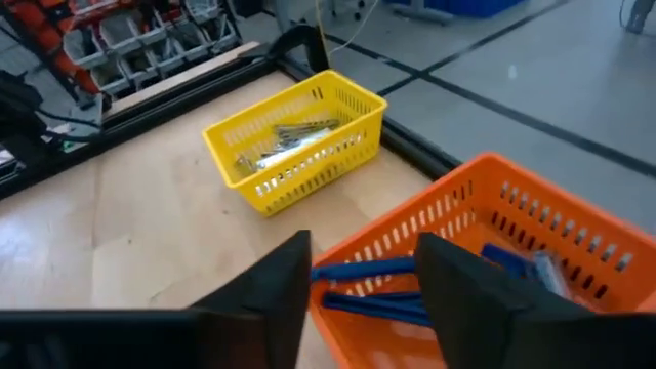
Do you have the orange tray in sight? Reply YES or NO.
YES
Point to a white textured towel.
not in view
